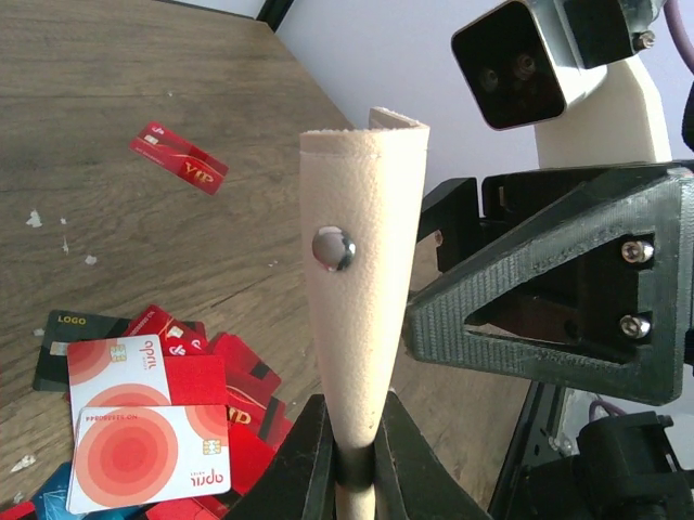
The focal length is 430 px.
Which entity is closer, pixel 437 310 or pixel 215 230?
pixel 437 310

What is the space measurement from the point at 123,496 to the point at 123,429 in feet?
0.119

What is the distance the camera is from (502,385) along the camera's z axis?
531 millimetres

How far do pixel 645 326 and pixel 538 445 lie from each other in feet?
1.454

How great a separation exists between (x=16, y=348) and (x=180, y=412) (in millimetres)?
101

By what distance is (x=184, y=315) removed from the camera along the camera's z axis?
32.3cm

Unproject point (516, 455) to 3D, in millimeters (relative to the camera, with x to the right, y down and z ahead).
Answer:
(182, 211, 463)

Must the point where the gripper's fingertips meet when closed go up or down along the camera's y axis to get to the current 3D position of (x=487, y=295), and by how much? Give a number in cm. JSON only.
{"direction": "up", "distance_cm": 2.7}

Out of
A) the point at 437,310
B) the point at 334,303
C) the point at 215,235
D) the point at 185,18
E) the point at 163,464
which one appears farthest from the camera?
the point at 185,18

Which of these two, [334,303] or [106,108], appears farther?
[106,108]

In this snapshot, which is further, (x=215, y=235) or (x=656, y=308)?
(x=215, y=235)

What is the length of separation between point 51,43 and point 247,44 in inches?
11.56

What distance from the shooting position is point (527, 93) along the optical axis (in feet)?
0.496

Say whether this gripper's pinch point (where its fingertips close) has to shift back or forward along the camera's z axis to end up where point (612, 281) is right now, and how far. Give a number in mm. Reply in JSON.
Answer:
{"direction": "forward", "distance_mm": 23}

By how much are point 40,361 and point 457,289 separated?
259 millimetres

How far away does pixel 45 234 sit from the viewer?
0.292 metres

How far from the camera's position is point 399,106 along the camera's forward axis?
0.696 metres

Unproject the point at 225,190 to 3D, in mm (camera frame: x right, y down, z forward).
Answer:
(-127, -74, 428)

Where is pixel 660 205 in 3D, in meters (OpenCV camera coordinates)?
(0.079, -0.015, 0.107)

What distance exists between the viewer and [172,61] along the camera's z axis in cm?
49.5

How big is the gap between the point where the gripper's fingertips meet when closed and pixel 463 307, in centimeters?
3.9

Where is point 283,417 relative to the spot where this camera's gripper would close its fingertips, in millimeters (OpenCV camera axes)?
(-52, 82, 227)

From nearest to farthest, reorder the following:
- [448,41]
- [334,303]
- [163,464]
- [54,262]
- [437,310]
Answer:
[334,303], [437,310], [163,464], [54,262], [448,41]

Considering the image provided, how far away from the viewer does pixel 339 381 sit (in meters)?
0.069

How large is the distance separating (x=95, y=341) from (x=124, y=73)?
0.305m

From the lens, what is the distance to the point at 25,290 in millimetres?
265

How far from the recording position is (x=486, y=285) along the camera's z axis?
0.355 ft
